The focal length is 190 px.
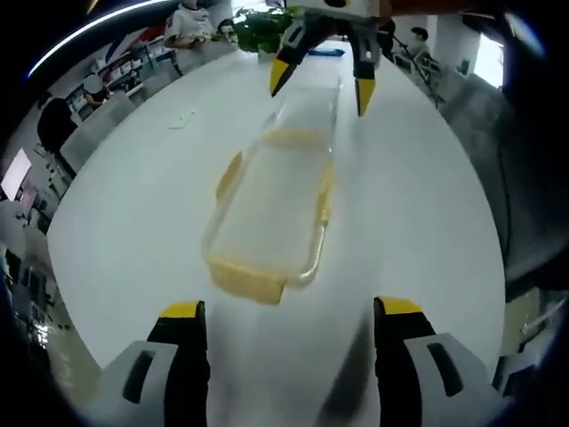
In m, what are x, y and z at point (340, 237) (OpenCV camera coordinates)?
(0.046, 0.022, 0.169)

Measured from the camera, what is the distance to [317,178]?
208 mm

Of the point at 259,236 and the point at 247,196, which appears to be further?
the point at 247,196

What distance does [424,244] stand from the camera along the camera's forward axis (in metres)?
0.155

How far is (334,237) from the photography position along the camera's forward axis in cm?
16.9

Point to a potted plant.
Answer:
(262, 28)

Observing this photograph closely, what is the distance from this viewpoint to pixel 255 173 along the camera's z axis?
220 mm

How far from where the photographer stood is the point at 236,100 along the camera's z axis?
0.359 m

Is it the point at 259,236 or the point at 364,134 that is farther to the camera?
the point at 364,134

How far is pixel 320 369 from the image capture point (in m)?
0.107

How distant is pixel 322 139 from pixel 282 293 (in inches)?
8.13

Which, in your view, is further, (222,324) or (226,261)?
(226,261)

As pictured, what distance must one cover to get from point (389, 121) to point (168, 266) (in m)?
0.397

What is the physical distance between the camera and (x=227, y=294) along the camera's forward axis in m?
0.146

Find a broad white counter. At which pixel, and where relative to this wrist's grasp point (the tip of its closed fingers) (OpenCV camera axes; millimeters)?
(133, 223), offset (-216, -36, 71)

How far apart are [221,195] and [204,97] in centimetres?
39.7

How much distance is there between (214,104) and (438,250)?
495 mm

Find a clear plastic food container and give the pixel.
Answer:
[271,208]

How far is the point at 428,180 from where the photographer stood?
0.199m

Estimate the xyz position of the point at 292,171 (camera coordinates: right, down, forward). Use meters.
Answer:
(0.002, -0.049, 0.216)
